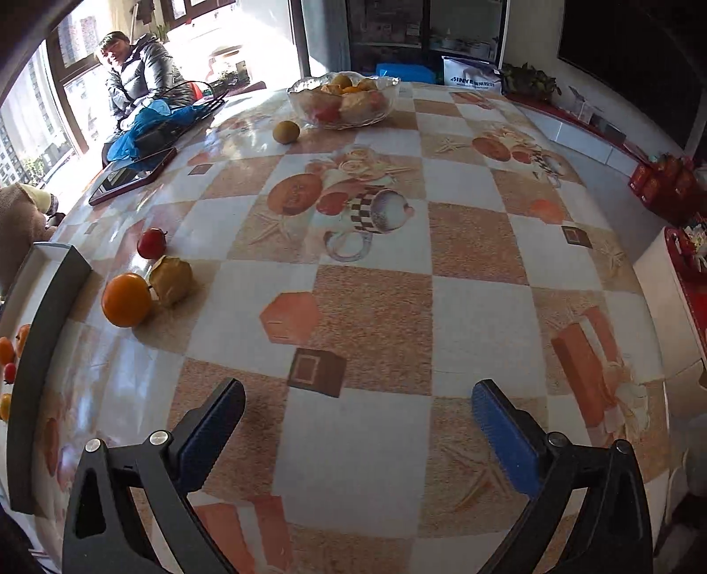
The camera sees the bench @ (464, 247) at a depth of 6 in.
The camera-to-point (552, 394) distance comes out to 4 in.
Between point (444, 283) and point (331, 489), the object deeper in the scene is point (444, 283).
